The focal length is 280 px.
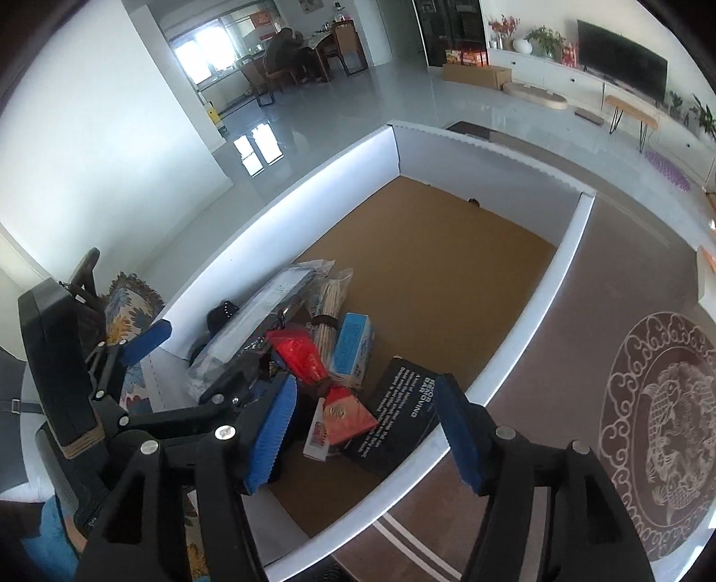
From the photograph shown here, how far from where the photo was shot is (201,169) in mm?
1618

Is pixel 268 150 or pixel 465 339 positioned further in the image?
pixel 268 150

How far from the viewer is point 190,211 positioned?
1765mm

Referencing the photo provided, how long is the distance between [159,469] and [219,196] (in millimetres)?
2308

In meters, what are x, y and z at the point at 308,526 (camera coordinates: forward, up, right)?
(0.201, -0.212, -0.051)

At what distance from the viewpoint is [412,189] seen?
1.294 feet

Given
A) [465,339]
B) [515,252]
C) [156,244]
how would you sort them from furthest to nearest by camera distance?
[156,244] > [515,252] > [465,339]

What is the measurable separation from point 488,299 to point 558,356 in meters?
0.099

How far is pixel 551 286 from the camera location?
0.178 m

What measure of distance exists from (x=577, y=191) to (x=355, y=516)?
0.364 metres

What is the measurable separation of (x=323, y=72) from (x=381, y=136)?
13.497ft

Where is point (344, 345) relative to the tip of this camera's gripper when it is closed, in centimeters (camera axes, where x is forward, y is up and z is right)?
(12.4, 0.1, -1.7)

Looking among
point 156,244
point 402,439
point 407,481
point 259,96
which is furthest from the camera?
point 259,96

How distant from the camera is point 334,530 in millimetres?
132

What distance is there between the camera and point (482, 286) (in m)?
0.283

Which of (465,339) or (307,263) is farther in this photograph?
(307,263)

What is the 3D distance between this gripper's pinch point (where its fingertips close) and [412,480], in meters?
0.076

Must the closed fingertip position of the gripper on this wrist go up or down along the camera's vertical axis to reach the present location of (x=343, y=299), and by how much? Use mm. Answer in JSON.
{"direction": "up", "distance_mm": 45}

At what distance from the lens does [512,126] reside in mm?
1458

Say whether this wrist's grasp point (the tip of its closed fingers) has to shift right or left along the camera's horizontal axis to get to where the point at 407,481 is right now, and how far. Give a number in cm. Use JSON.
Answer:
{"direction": "right", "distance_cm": 2.7}

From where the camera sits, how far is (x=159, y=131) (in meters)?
1.185

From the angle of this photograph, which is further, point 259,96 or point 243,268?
point 259,96

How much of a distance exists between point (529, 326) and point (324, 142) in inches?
90.04

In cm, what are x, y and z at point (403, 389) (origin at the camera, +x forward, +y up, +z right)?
(23.3, -7.3, 3.7)

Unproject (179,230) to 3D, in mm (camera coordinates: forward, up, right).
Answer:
(1797, 610, -1459)

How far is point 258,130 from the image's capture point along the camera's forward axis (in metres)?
2.557

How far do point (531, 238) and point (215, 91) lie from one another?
4.726 meters
